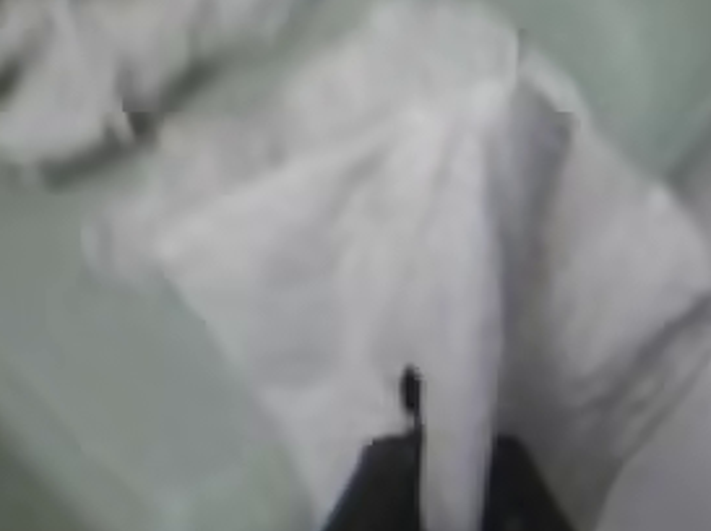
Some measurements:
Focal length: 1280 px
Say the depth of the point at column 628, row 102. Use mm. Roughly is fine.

About 299mm

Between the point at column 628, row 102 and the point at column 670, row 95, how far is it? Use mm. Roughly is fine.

About 11mm

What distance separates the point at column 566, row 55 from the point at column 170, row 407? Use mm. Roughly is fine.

About 124mm

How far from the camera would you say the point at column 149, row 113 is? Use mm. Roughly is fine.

About 300mm

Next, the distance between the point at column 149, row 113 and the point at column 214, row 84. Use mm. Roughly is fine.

About 17mm

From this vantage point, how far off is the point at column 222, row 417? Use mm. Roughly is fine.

About 296mm

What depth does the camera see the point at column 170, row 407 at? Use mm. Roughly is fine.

About 296mm

